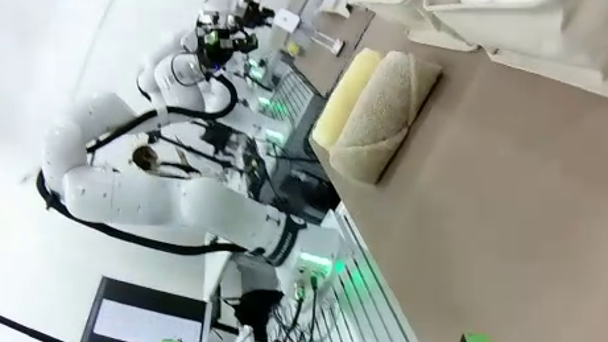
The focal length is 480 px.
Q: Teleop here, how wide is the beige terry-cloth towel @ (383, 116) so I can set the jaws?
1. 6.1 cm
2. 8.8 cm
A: 2. 8.8 cm
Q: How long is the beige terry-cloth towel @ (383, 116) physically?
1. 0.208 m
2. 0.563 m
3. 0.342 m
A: 1. 0.208 m
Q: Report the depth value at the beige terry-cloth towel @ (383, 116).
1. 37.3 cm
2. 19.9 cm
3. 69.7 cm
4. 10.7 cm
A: 3. 69.7 cm
